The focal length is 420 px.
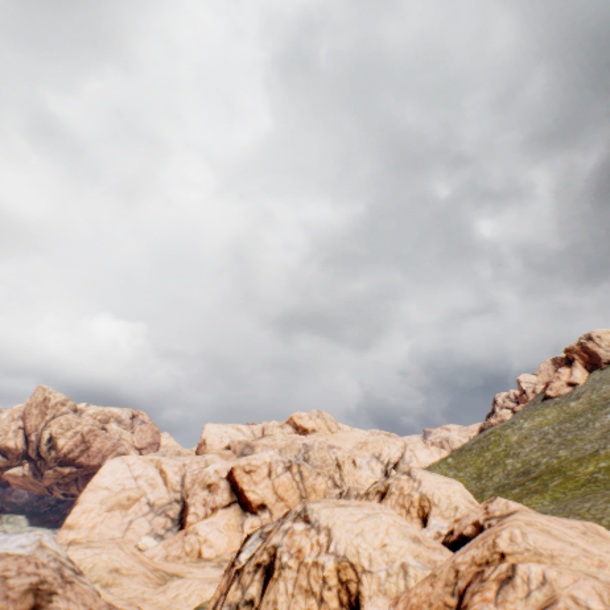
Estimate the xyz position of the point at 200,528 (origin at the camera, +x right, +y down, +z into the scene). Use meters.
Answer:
(-15.02, 33.67, 65.74)

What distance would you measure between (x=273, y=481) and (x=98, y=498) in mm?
30611

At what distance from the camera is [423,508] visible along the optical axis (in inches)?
1202

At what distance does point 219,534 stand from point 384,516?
52.4m

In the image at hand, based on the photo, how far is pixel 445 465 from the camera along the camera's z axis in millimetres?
74608

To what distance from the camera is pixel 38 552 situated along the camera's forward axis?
13209 mm

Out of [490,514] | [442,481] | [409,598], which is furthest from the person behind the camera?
[442,481]

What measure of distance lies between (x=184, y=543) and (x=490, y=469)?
159 ft

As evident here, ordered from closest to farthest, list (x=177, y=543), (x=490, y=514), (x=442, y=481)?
(x=490, y=514)
(x=442, y=481)
(x=177, y=543)

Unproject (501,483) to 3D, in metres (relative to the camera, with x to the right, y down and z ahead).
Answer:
(27.73, 25.32, 56.72)

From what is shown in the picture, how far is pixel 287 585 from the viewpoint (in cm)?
1855

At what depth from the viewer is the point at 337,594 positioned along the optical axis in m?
17.2

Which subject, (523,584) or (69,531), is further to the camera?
(69,531)

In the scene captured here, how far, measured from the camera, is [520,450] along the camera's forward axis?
227ft

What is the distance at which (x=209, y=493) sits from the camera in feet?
238

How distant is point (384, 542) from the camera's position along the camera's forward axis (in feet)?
60.9

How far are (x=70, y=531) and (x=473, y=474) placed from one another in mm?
65083

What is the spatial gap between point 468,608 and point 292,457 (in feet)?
214

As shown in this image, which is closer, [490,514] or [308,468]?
[490,514]

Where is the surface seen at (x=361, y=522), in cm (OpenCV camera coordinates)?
(284, 1048, 2018)

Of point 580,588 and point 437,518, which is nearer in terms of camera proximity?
point 580,588

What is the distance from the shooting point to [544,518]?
17.7 m

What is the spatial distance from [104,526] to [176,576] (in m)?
45.0
